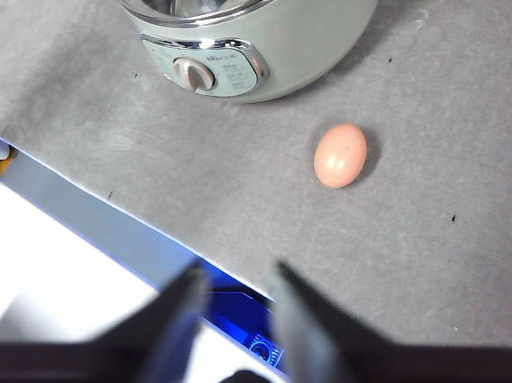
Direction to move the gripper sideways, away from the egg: left.
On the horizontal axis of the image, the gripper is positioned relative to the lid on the right.
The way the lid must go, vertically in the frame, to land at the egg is down.
